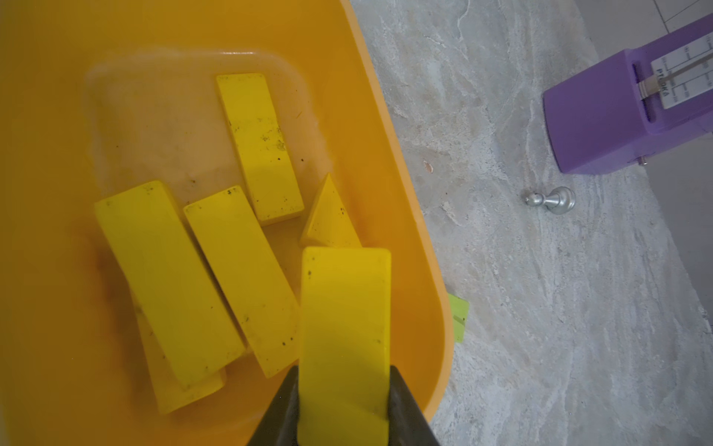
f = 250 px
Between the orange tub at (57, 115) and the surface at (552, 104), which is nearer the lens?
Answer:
The orange tub at (57, 115).
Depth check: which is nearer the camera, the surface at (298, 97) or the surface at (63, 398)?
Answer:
The surface at (63, 398).
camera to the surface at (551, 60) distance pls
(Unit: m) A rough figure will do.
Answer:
Roughly 0.28 meters.
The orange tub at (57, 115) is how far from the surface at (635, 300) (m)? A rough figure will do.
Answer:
Roughly 0.49 meters.
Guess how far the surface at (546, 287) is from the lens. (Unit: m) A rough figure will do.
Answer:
Roughly 0.23 meters.
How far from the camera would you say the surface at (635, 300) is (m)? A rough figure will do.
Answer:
Roughly 0.27 meters.
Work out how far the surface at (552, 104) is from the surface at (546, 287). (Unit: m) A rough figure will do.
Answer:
Roughly 0.18 meters.
